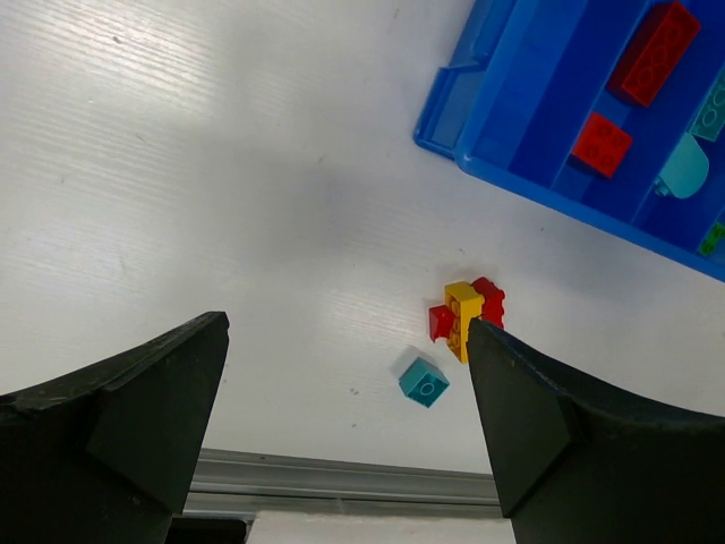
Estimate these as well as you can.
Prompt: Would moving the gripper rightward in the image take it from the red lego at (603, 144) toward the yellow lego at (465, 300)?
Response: No

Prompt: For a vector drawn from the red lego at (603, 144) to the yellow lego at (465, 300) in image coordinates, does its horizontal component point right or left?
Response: Left

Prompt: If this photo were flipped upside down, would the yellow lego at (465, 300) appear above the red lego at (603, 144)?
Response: Yes

